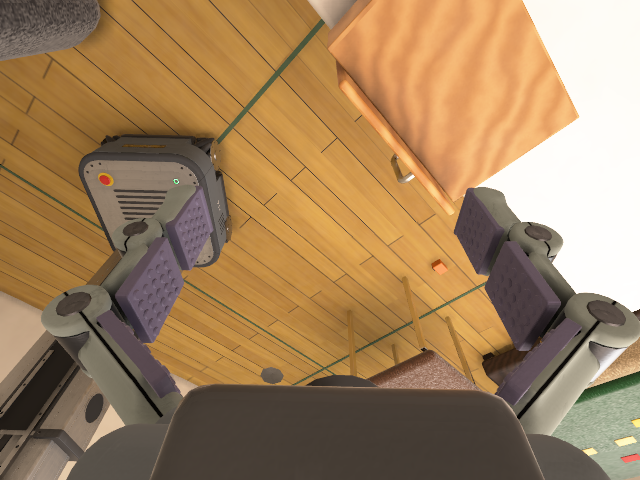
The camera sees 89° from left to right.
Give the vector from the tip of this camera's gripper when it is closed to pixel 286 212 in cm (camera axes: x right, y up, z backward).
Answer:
(-15.1, 10.6, -127.9)

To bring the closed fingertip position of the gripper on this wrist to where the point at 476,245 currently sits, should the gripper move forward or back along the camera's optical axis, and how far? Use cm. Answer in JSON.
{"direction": "back", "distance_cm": 1.8}

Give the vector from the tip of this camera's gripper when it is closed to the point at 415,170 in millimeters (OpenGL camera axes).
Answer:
(78, 47, -146)

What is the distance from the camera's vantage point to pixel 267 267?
160.7 centimetres

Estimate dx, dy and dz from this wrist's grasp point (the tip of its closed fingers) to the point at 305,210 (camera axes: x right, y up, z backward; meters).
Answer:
(-0.068, 0.114, -1.271)

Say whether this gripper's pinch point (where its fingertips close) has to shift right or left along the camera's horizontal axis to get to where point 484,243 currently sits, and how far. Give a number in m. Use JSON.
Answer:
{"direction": "right", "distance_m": 0.053}

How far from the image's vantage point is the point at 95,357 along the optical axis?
0.079m

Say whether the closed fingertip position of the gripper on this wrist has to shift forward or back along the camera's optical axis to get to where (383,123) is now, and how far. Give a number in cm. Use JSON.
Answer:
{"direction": "forward", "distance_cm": 12.9}

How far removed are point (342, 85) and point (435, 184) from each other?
130mm

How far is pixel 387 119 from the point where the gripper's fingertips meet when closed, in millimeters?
200

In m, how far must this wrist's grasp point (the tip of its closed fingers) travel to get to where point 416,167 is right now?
0.171

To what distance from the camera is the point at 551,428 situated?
0.223ft

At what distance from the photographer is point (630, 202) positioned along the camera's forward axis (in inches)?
20.73

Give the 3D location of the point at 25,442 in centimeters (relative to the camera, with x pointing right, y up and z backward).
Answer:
(-56.0, -38.5, -62.1)

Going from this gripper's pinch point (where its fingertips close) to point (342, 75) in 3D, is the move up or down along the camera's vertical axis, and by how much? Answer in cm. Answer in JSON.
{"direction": "up", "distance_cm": 11.7}

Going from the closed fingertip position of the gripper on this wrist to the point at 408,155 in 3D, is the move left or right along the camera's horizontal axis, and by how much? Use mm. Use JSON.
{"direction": "right", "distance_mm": 70}

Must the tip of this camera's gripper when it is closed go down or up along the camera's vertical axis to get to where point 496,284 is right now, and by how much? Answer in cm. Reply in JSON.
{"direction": "down", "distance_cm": 2.8}

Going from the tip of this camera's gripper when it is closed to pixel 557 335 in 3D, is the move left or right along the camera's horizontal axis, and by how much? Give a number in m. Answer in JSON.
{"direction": "right", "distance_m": 0.050}

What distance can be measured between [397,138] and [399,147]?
18mm
